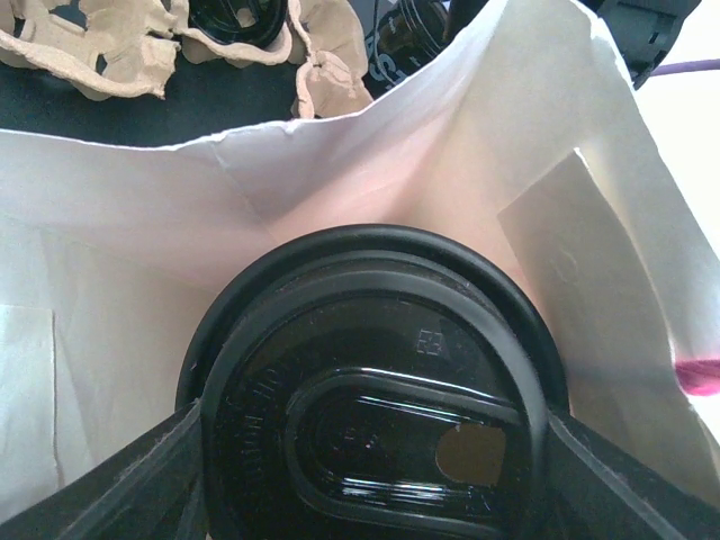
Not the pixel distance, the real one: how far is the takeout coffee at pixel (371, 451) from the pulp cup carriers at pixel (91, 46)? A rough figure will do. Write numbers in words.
Thirty-three centimetres
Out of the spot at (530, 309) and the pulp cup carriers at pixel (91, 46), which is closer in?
The spot at (530, 309)
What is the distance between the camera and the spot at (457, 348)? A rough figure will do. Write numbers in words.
Nine centimetres
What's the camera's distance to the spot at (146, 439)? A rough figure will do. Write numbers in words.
Seven centimetres
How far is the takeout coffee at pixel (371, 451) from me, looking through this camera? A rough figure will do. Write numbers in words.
Nine centimetres
